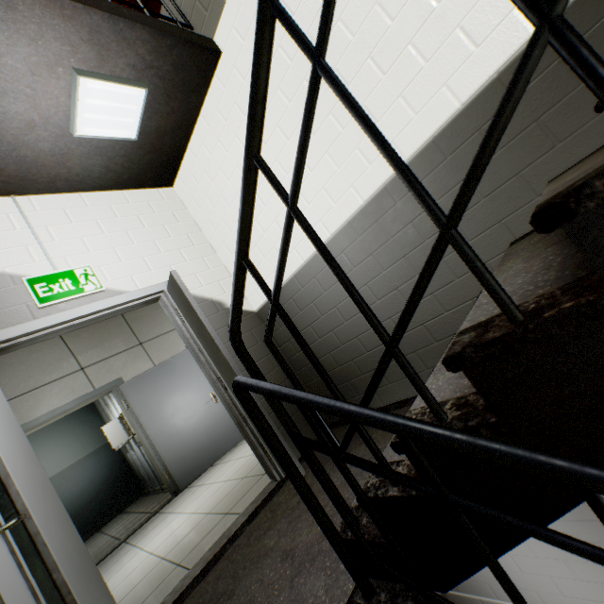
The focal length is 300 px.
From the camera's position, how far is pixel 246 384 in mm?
1146

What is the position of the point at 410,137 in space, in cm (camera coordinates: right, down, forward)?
(70, -106, 195)

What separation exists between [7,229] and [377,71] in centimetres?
307

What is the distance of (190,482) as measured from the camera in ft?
16.5

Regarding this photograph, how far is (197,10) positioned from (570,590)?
557 centimetres

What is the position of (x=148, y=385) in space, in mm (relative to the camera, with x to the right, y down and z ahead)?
(-2706, 1474, 5328)

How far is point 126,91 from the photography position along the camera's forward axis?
237 centimetres

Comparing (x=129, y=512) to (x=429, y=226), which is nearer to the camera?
(x=429, y=226)

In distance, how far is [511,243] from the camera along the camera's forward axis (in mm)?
1773

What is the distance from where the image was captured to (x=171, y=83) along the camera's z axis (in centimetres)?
258

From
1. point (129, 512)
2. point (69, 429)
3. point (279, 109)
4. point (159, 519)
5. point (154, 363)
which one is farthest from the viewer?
point (69, 429)

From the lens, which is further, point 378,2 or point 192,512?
point 192,512

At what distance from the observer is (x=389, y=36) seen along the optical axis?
1.84 meters

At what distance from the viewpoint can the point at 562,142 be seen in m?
1.54

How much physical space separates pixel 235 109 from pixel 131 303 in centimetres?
200

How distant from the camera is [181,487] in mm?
4938

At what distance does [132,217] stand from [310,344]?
2.30 metres

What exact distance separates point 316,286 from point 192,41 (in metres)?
2.21

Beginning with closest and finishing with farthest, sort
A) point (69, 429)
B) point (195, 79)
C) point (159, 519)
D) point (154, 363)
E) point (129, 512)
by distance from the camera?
point (195, 79) < point (159, 519) < point (154, 363) < point (129, 512) < point (69, 429)

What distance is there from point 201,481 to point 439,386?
494 cm

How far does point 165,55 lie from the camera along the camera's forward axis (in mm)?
2359

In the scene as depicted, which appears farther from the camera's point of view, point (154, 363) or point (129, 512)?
point (129, 512)

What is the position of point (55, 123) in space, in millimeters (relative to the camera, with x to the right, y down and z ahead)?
(-1888, -1368, 2311)
